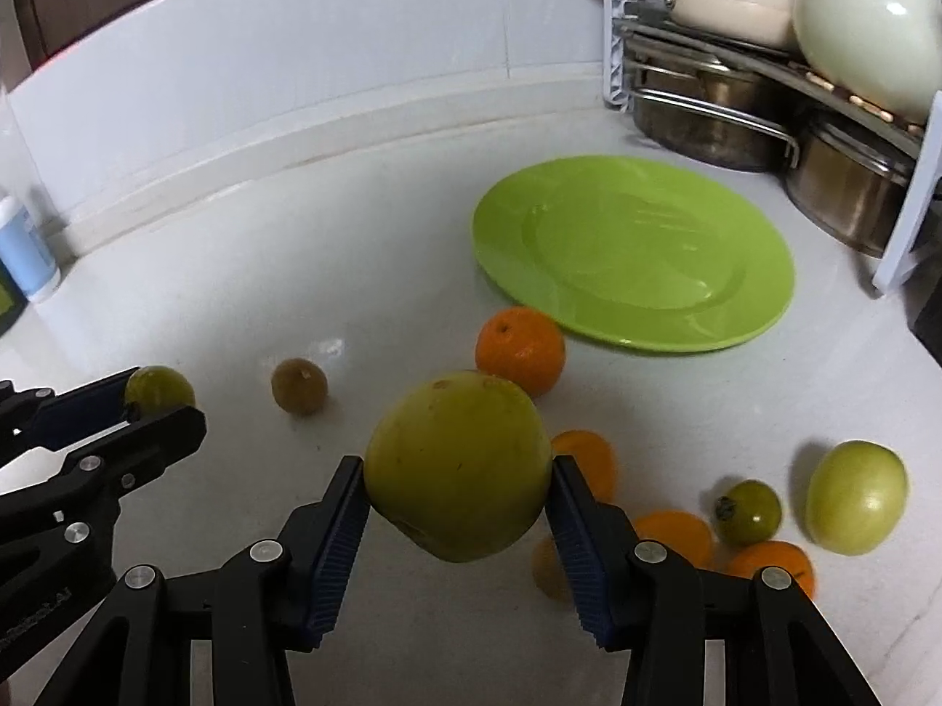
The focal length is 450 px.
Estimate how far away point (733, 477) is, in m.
0.167
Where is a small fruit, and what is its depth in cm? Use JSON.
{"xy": [521, 341], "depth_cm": 19.3}
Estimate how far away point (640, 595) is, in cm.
6.6
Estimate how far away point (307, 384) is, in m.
0.207
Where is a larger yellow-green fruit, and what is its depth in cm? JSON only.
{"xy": [460, 460], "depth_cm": 9.8}
